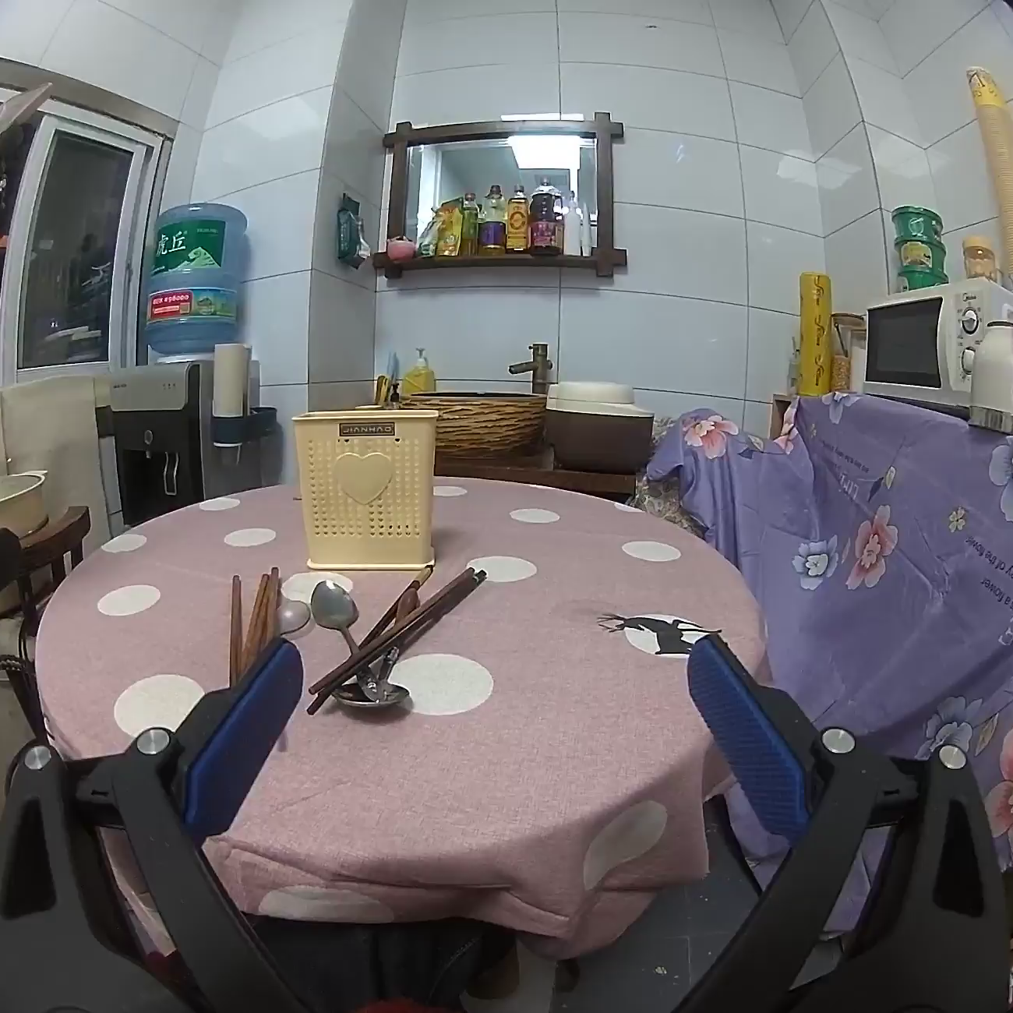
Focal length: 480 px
**Question:** will need to grip the cream utensil holder seen at 365,466, how wide is it
Report lengths in cm. Round it. Digits only.
**Answer:** 13

**Question:** From the camera, how far is the purple floral cloth seen at 880,515? Report lengths in cm. Round it. Digits only.
**Answer:** 66

**Question:** Distance from the cream utensil holder seen at 365,466 to the purple floral cloth seen at 880,515? Report lengths in cm. Round it. Digits only.
**Answer:** 85

